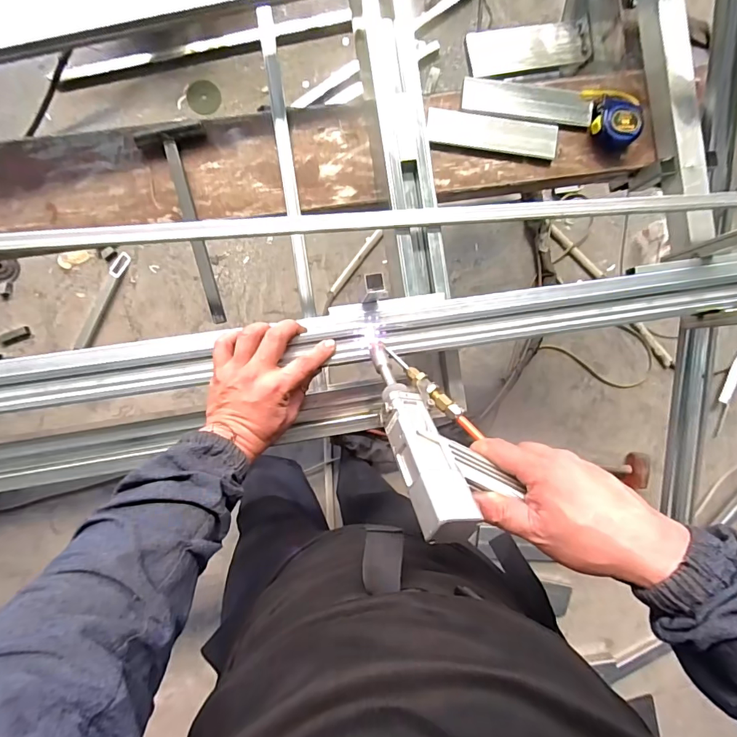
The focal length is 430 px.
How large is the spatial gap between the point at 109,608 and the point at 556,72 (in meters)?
1.116

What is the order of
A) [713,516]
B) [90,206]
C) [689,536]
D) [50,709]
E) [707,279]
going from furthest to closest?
[713,516], [90,206], [707,279], [689,536], [50,709]

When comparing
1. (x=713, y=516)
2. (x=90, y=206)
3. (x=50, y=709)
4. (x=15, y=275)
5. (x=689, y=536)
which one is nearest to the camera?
(x=50, y=709)

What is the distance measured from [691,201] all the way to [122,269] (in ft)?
4.306

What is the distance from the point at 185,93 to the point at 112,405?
3.024ft

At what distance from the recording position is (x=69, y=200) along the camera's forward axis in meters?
0.604

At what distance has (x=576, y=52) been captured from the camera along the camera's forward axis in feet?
2.689

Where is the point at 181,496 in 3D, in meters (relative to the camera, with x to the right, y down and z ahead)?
(-0.163, 0.111, 0.377)

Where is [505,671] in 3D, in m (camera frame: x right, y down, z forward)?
(0.074, 0.164, 0.235)

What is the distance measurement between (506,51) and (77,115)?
113.1 centimetres

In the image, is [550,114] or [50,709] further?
[550,114]

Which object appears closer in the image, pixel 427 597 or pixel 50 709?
pixel 50 709

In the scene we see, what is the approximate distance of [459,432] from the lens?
1346 mm

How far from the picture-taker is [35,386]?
1.564 feet

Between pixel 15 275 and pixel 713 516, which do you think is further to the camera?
pixel 713 516

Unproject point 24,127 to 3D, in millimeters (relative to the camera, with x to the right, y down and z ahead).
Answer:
(-987, -694, 1247)

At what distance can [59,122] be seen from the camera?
1197mm

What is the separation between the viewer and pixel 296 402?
48.9 cm

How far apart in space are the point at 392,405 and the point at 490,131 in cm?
49.2

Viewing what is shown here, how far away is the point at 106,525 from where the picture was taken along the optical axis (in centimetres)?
33.8

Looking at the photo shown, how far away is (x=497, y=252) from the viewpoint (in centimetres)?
135.0

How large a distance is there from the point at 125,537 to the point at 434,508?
23.0 cm

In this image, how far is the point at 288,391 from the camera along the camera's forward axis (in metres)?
0.465
